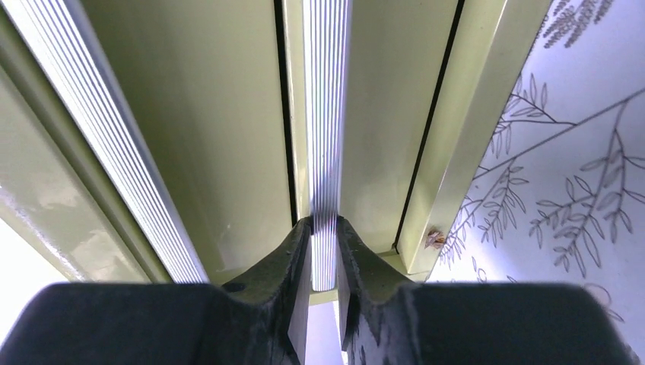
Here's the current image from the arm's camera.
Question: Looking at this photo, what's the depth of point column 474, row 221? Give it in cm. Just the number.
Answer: 15.2

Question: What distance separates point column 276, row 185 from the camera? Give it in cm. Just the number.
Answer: 14.6

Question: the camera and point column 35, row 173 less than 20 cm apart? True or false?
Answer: True.

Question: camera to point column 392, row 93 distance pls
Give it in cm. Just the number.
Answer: 12.7

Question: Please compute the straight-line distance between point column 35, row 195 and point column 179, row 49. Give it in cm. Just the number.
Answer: 6.9

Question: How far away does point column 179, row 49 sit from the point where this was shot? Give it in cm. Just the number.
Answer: 10.0

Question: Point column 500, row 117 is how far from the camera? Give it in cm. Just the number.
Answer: 12.5

